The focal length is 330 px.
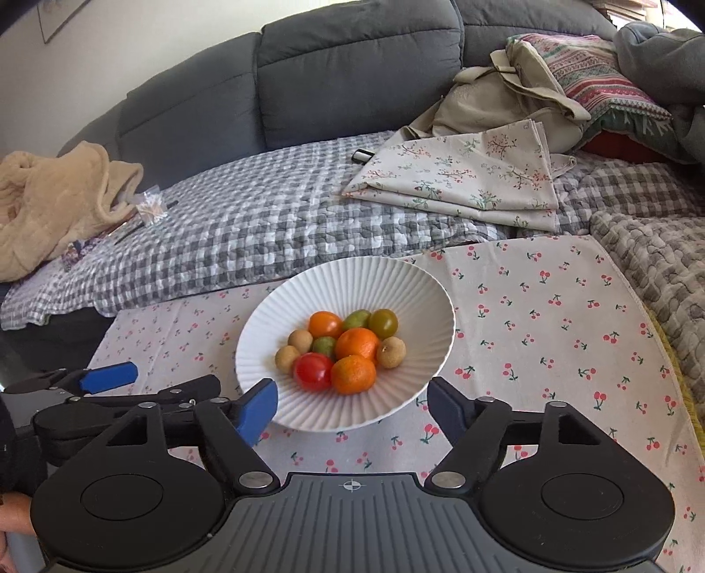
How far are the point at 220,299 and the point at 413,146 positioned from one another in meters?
0.430

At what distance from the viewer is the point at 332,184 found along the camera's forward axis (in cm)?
52.9

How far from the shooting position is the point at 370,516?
48 millimetres

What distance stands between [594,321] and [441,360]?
17.5cm

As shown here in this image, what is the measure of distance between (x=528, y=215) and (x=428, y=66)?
55.1 centimetres

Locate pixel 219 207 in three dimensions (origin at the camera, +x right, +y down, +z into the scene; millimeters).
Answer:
(-251, -183, 562)

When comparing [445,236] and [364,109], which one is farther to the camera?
[364,109]

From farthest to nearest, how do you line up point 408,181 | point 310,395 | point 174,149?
point 174,149 → point 408,181 → point 310,395

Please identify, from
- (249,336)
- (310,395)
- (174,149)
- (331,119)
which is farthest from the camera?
(174,149)

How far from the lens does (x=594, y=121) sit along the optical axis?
37.8 centimetres

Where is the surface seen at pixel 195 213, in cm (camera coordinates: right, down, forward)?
(-31.1, -18.2, 58.0)

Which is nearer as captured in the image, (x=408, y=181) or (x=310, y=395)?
(x=310, y=395)

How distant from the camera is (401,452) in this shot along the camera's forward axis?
0.249m

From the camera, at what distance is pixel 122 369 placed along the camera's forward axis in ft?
0.662

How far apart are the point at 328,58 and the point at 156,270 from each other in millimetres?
688

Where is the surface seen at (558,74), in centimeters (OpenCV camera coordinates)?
(38.6, -43.6, 41.3)

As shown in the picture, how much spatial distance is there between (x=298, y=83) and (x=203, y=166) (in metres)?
0.383

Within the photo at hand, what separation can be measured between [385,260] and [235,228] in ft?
0.861

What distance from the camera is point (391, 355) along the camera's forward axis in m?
0.286

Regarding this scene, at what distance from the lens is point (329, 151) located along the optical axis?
2.368ft

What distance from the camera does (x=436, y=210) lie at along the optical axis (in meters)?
0.421

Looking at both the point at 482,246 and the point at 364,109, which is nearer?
the point at 482,246

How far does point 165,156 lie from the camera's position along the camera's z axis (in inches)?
34.25
